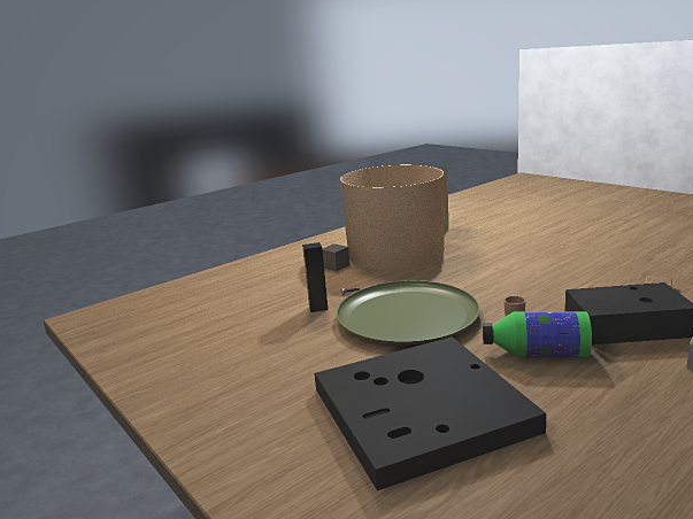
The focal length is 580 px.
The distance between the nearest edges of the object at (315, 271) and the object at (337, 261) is 6.4 in.
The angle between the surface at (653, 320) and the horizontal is 90 deg.
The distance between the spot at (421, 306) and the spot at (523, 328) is 9.4 in.
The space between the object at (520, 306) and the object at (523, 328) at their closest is 3.1 in.
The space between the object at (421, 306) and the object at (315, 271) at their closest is 1.0 in.
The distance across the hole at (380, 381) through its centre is 0.8 in.
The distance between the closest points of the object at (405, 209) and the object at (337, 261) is 0.4 in.
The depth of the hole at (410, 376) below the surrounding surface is 0.6 in.
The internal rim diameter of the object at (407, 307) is 9.2 in.
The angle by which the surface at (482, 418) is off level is 0 deg.
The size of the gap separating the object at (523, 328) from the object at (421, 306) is 1.6 in.
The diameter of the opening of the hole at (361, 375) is 0.9 in.
